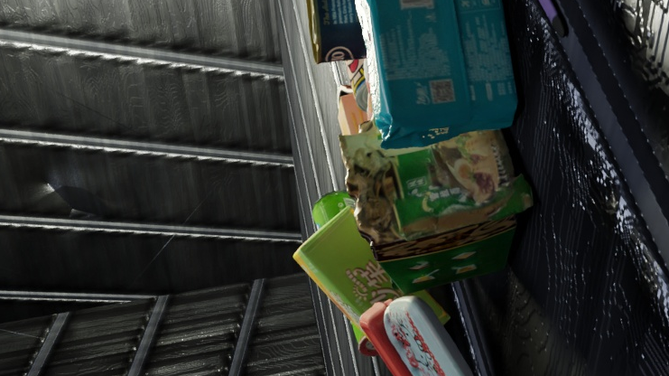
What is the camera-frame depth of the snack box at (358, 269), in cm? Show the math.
Edge pixels: (341, 210), (445, 322)
Actual size across the view ≈ 17.0 cm
Size in the image = √((445 - 341)² + (322 - 210)²) = 153 px
Focal length ≈ 830 px
Depth = focal length × actual size / size in the image = 830 × 17.0 / 153 = 92.2 cm
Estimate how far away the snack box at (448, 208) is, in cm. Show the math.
Edge pixels: (347, 191), (532, 191)
Actual size across the view ≈ 13.3 cm
Size in the image = 532 - 347 = 185 px
Depth = focal length × actual size / size in the image = 830 × 13.3 / 185 = 59.7 cm
